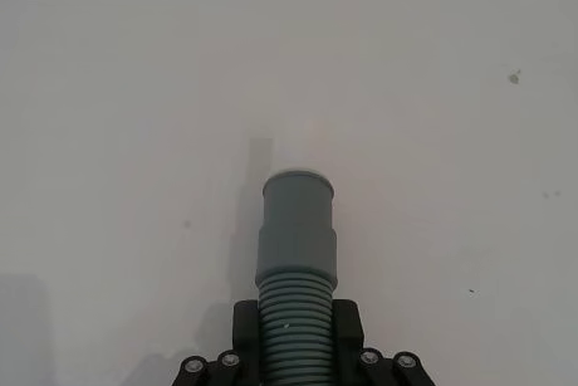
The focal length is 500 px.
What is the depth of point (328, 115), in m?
0.19
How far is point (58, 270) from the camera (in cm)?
15.1
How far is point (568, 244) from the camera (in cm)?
17.6
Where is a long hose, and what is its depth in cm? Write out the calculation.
Pixel: (295, 379)
Endpoints: (259, 297), (332, 295)
Size in the image = √((332 − 259)² + (297 − 295)²) = 73 px
True size ≈ 2.3 cm
Distance from the camera = focal length × true size / size in the image = 500 × 2.3 / 73 = 15.8 cm
